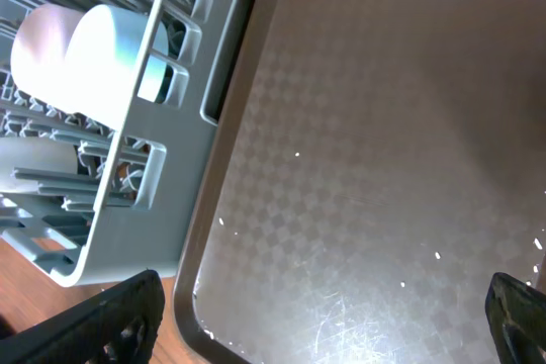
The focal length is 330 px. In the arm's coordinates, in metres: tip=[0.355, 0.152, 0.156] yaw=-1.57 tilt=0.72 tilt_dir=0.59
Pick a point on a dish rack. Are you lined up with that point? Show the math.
Dish rack: pixel (119, 234)
Where the gripper would land, going straight down: (418, 260)
Gap right in the picture ≈ -0.229 m
Gap up in the picture ≈ 0.016 m
Picture right, in the arm's axes = (cos(yaw), sin(yaw)) = (cos(-1.57), sin(-1.57)) = (0.001, -1.000)
Picture up, in the arm's axes = (-sin(yaw), cos(yaw)) = (1.000, 0.001)
Move = gap right × picture right + gap up × picture up = -0.229 × (0.001, -1.000) + 0.016 × (1.000, 0.001) = (0.016, 0.229) m
Goal = tip + move = (0.355, 0.152) + (0.016, 0.229) = (0.371, 0.381) m
Length of the move = √(0.016² + 0.229²) = 0.230 m
Lined up (within 0.02 m)? 0.230 ≥ 0.02, so no
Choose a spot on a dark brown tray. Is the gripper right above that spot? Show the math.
Dark brown tray: pixel (410, 152)
Where the gripper would land, going straight down: (418, 260)
Gap right in the picture ≈ -0.003 m
Gap up in the picture ≈ 0.081 m
Picture right, in the arm's axes = (cos(yaw), sin(yaw)) = (cos(-1.57), sin(-1.57)) = (0.001, -1.000)
Picture up, in the arm's axes = (-sin(yaw), cos(yaw)) = (1.000, 0.001)
Move = gap right × picture right + gap up × picture up = -0.003 × (0.001, -1.000) + 0.081 × (1.000, 0.001) = (0.081, 0.003) m
Goal = tip + move = (0.355, 0.152) + (0.081, 0.003) = (0.436, 0.155) m
Length of the move = √(0.081² + 0.003²) = 0.081 m
Lined up (within 0.02 m)? 0.081 ≥ 0.02, so no
